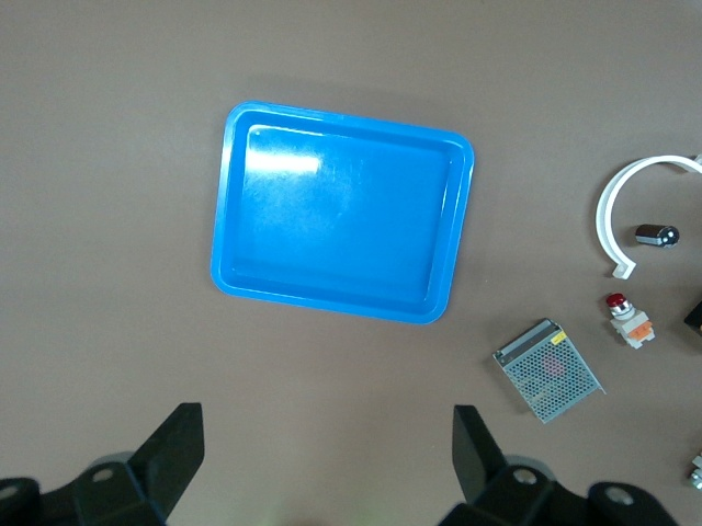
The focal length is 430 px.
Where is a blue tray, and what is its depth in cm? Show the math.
Location: (340, 216)
Edges: (218, 194), (460, 231)
Apparent span = sqrt((460 - 218)**2 + (231 - 194)**2) = 245 px
Real span ~ 33.3 cm
Distance from the camera = focal length * real span / apparent span = 430 * 33.3 / 245 = 58.4 cm
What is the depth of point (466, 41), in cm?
56.7
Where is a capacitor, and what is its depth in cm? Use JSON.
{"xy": [664, 236], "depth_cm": 55.9}
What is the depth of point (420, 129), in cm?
55.7
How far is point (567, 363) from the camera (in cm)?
59.9
